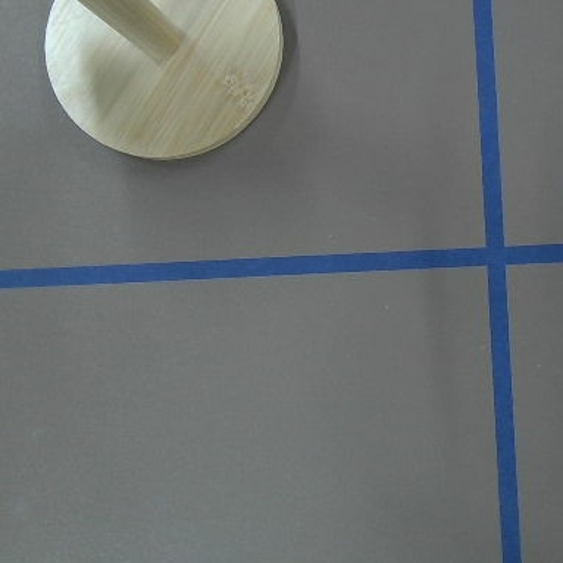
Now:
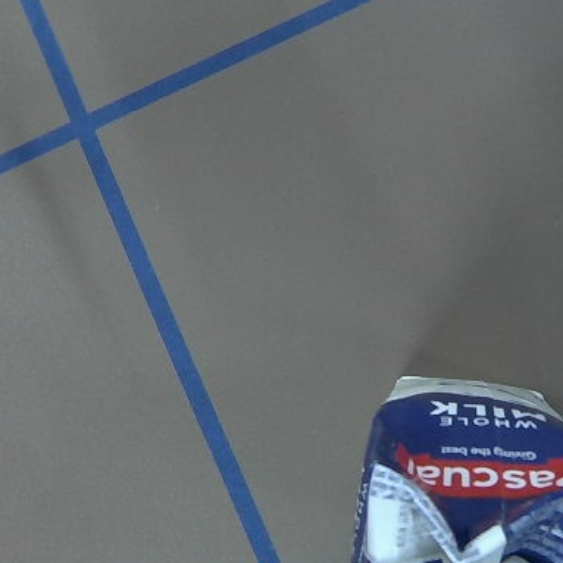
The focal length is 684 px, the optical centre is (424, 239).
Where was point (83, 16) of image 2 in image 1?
[533, 147]
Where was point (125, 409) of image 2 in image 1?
[441, 539]
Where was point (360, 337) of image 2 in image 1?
out of view
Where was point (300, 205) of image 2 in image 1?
out of view
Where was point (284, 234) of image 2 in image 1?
out of view
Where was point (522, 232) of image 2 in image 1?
out of view
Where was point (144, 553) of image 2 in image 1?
out of view
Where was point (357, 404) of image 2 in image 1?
out of view
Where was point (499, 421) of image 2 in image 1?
out of view
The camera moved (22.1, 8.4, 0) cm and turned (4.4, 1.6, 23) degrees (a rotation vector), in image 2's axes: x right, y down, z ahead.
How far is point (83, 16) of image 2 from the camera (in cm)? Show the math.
Match in image 1: (533, 147)
Lens distortion: small
Without the rotation = (533, 147) rotated by (-4.4, -1.6, -23) degrees = (479, 168)
Shift in x = 479 − 83 = 396 px
Pixels from centre = 479 − 424 = 55 px
Depth = (focal length × move right − pixels from centre × move ahead) / shift = (684 × 22.1 − 55 × 0) / 396 = (15116.4 − 0) / 396 = 15116.4 / 396 = 38.2 cm
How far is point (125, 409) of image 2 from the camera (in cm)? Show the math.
Match in image 1: (441, 539)
Lens distortion: small
Without the rotation = (441, 539) rotated by (-4.4, -1.6, -23) degrees = (553, 573)
Shift in x = 553 − 125 = 428 px
Pixels from centre = 553 − 424 = 129 px
Depth = (focal length × move right − pixels from centre × move ahead) / shift = (684 × 22.1 − 129 × 0) / 428 = (15116.4 − 0) / 428 = 15116.4 / 428 = 35.3 cm
